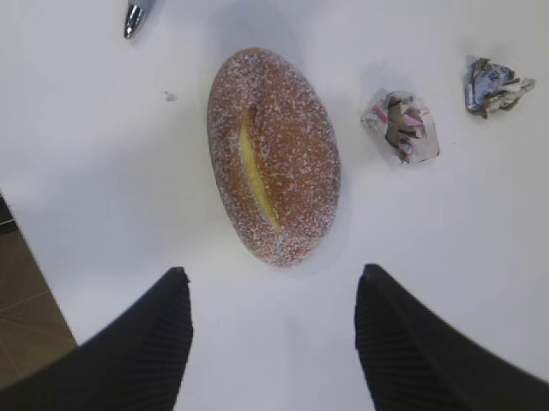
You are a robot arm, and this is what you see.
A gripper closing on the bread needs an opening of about 5.8 centimetres.
